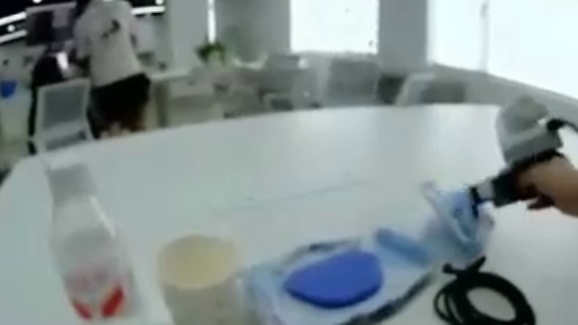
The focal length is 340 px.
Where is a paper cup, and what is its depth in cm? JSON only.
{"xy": [199, 266], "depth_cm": 25.6}
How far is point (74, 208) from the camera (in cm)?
19.1
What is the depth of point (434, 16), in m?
2.268
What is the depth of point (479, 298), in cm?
30.8
